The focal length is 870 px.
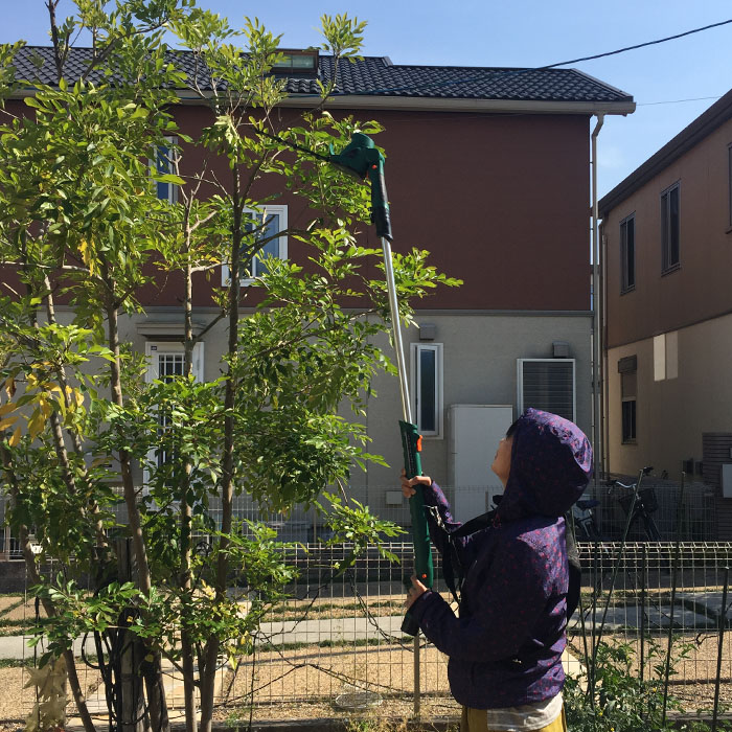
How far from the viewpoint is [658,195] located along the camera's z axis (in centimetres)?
1680

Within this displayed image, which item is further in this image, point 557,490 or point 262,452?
point 262,452

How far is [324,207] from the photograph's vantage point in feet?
11.7

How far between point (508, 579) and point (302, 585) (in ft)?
19.5

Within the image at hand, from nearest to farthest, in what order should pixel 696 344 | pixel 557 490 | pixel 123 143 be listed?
pixel 557 490 → pixel 123 143 → pixel 696 344

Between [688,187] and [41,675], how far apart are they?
14445mm

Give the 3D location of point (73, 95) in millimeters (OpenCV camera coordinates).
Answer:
(-902, -834, 2684)

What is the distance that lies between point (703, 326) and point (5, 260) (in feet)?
44.3

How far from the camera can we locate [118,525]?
3596 millimetres

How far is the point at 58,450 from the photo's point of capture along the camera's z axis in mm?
3371

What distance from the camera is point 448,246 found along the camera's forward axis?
12914 mm

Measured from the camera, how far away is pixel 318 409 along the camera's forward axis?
3.53 meters

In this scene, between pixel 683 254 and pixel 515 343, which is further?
pixel 683 254

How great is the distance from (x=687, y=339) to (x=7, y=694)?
12.9 meters

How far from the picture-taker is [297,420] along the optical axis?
3.36 meters

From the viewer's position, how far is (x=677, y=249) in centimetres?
1591

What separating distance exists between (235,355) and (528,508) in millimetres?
1469

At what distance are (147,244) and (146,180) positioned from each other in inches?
13.1

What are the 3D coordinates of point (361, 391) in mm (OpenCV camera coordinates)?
(-59, 323, 10953)

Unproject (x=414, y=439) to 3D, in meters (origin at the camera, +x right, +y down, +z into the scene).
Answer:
(0.16, 0.25, 2.91)

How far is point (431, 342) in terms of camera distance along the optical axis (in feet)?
42.2

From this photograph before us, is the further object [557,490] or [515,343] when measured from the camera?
[515,343]

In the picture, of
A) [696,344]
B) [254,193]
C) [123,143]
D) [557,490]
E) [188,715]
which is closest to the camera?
[557,490]
